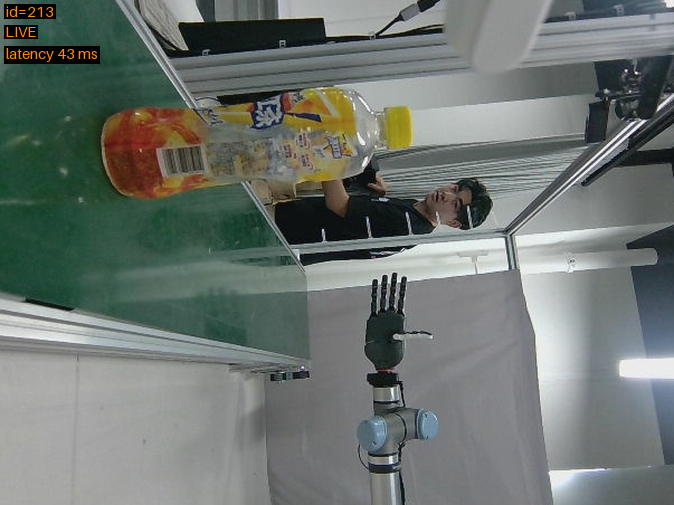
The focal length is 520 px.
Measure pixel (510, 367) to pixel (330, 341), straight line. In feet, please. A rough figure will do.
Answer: 2 feet
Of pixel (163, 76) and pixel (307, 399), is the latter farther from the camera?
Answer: yes
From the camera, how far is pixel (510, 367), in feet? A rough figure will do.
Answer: 6 feet
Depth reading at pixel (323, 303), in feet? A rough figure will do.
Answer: 6 feet
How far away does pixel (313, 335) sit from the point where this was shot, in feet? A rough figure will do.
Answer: 6 feet
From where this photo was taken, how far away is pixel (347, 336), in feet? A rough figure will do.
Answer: 6 feet
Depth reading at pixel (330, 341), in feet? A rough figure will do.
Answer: 6 feet
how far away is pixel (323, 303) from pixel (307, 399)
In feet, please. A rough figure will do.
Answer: 1 foot
